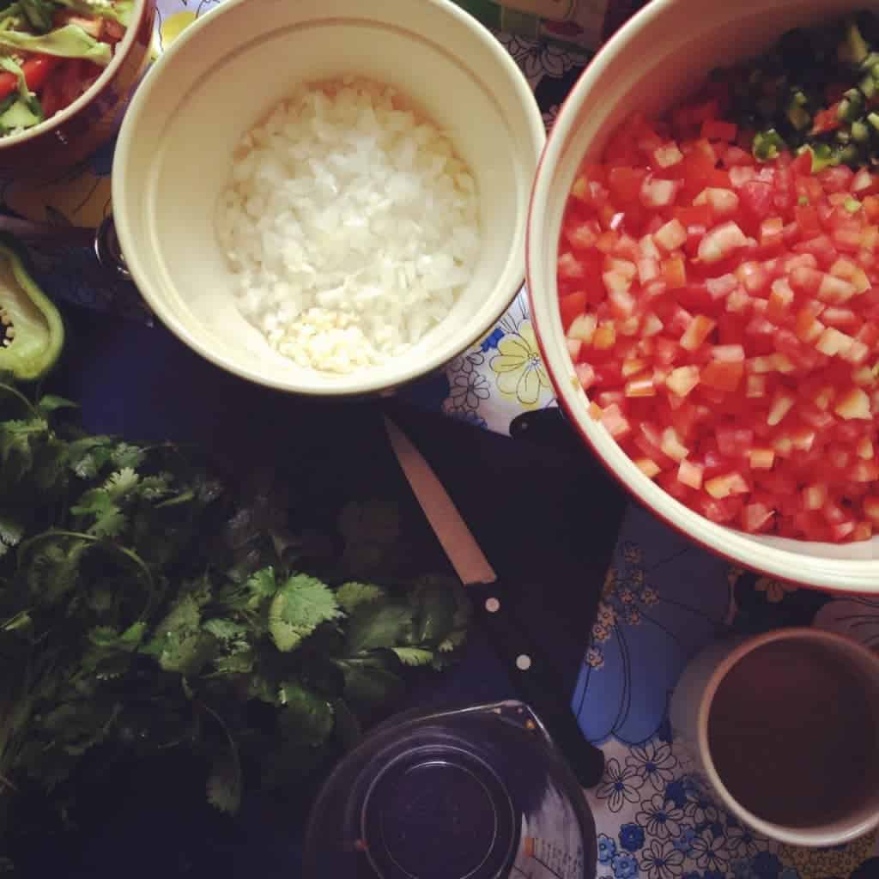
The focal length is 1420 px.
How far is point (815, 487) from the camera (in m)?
0.575
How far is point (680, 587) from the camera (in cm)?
66.3
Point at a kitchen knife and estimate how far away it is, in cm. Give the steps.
Location: (496, 612)
Edges: (385, 416), (596, 783)
Size in the image = sqrt((596 - 385)**2 + (783 - 416)**2) = 423 px
Real size ~ 19.4 cm
Distance from the camera = focal length * real size / size in the image = 1420 * 19.4 / 423 = 65.1 cm
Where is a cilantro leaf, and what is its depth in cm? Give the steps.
Location: (300, 610)
Edges: (275, 642), (324, 583)
Size in the image = sqrt((324 - 275)**2 + (642 - 583)**2) = 77 px
Real size ~ 3.3 cm
Distance from the camera = focal length * real size / size in the image = 1420 * 3.3 / 77 = 60.9 cm
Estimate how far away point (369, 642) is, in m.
0.628
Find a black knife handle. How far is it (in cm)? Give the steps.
Location: (536, 681)
Edges: (475, 584), (597, 783)
Size in the image = sqrt((597 - 475)**2 + (783 - 584)**2) = 233 px
Real size ~ 10.7 cm
Distance from the camera = focal length * real size / size in the image = 1420 * 10.7 / 233 = 65.2 cm
